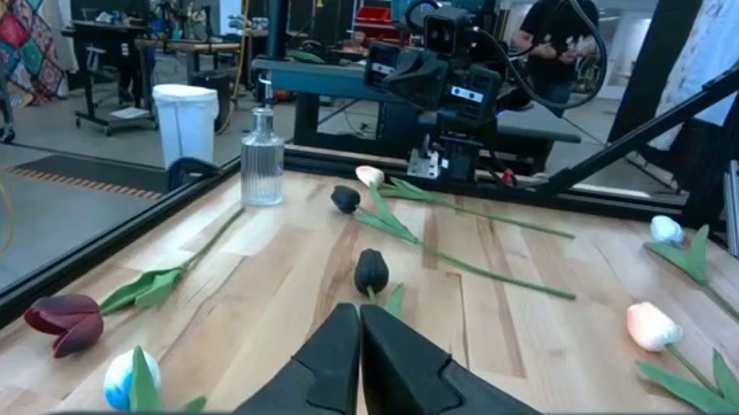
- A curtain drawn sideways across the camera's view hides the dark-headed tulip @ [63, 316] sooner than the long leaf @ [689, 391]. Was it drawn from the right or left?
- left
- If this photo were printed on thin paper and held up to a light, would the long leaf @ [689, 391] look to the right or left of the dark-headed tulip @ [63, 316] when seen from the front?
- right
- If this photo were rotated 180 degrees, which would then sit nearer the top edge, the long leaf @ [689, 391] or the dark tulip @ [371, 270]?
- the long leaf
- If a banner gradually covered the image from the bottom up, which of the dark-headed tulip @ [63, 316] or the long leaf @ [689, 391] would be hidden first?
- the long leaf
